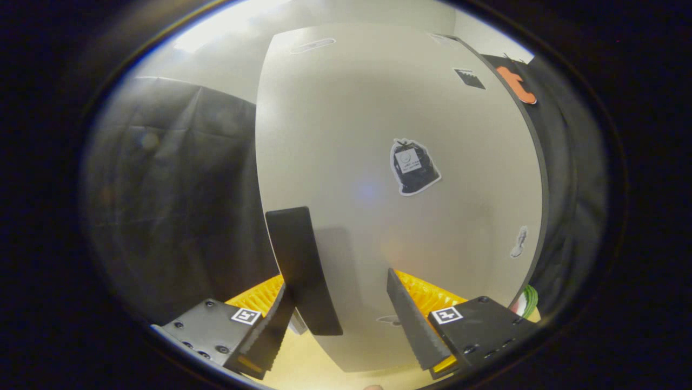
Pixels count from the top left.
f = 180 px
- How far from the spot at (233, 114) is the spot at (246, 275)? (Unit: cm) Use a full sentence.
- The distance from the spot at (246, 275) to the spot at (233, 114) is 95.5 centimetres.
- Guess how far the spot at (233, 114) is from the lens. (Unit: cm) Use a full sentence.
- The camera is separated from the spot at (233, 114) by 69.8 centimetres.
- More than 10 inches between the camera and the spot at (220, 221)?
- Yes.
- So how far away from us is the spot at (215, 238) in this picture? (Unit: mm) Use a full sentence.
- From the lens, the spot at (215, 238) is about 561 millimetres away.
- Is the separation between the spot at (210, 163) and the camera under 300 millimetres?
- No.
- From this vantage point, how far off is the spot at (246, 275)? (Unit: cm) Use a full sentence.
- The spot at (246, 275) lies at roughly 65.3 centimetres from the camera.
